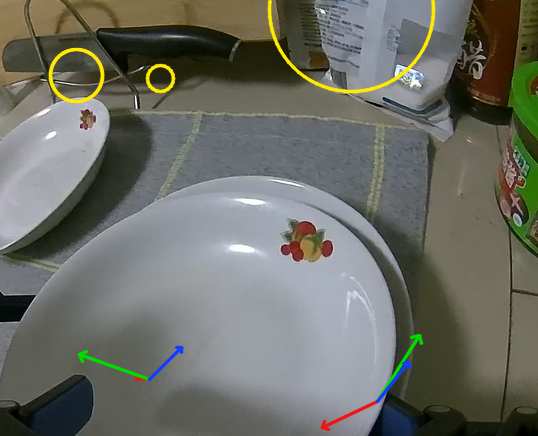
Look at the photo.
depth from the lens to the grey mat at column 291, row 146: 28.1 centimetres.
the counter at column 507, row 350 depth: 16.8 centimetres.
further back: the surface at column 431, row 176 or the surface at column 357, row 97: The surface at column 357, row 97.
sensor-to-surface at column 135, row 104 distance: 36.8 centimetres.
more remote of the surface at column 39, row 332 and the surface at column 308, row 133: The surface at column 308, row 133.
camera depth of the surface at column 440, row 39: 22.5 centimetres.
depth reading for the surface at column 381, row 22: 24.3 centimetres.
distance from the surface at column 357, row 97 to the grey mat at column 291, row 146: 7.1 centimetres.
